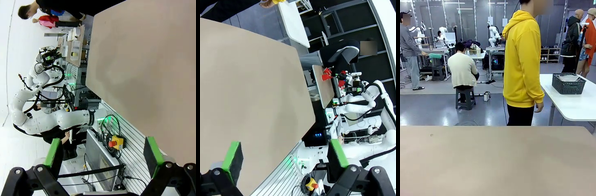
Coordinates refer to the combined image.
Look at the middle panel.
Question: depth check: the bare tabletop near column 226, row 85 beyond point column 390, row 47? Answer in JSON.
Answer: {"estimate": false}

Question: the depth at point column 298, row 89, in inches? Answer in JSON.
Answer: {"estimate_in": 40.6}

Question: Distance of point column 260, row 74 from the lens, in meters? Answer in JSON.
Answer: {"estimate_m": 0.647}

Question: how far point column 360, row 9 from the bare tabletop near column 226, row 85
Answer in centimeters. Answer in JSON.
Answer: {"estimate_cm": 497.4}

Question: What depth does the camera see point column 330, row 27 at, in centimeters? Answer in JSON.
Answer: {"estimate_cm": 451.7}

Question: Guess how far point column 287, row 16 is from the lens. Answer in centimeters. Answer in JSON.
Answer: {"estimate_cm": 122.5}

